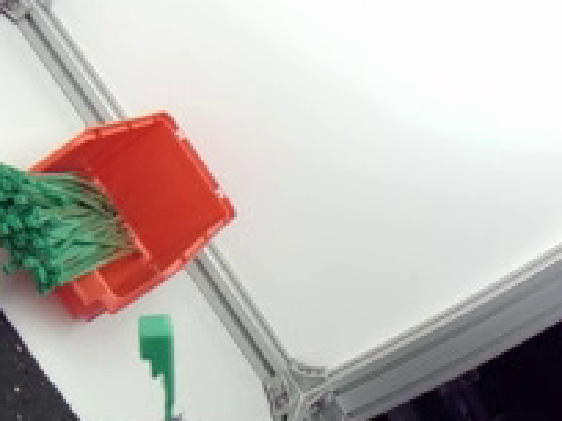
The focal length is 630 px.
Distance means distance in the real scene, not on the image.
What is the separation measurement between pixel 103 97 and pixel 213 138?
0.510 feet

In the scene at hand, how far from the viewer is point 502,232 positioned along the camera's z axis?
0.768 metres

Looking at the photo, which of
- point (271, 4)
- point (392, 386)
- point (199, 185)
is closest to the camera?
point (199, 185)

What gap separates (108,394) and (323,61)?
46.6 cm

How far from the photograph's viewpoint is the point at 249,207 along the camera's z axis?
81.7cm

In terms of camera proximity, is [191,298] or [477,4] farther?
[191,298]

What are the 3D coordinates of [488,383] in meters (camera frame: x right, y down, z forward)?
(0.664, 0.519, 1.827)

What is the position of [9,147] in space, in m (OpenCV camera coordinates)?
(-0.279, -0.070, 0.605)

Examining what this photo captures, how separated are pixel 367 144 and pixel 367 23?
0.149 m

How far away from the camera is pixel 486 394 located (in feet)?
6.010

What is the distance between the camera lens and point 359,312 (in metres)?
0.824

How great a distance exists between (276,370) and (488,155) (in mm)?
397

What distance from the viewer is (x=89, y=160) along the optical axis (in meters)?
0.595

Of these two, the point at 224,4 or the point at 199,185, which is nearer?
the point at 199,185

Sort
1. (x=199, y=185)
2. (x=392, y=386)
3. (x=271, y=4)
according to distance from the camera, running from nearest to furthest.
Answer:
(x=199, y=185)
(x=271, y=4)
(x=392, y=386)

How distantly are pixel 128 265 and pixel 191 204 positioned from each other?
9.9cm

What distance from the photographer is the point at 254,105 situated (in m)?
0.784

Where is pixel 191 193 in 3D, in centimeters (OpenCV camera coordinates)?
(-9.9, -1.9, 68.9)

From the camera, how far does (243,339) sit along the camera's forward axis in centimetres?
83.0

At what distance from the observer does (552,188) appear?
2.439ft

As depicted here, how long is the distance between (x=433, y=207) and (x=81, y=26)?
1.712ft

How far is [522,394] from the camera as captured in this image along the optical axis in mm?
1816

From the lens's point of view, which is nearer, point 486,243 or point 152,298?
point 152,298
